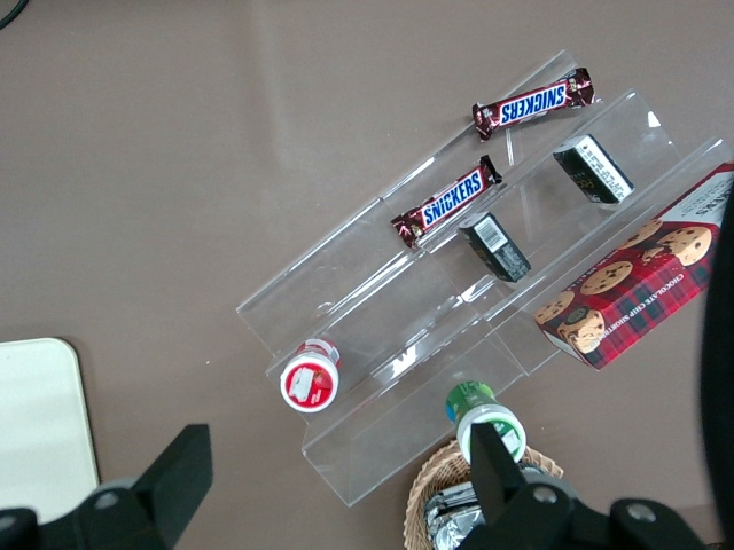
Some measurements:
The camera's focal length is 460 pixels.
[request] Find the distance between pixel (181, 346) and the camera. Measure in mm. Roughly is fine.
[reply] 595 mm.
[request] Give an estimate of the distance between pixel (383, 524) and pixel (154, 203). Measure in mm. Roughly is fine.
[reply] My estimate is 522 mm.
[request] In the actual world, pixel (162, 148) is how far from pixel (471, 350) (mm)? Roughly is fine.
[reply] Roughly 447 mm.
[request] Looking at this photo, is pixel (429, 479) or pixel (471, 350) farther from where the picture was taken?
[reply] It would be pixel (429, 479).
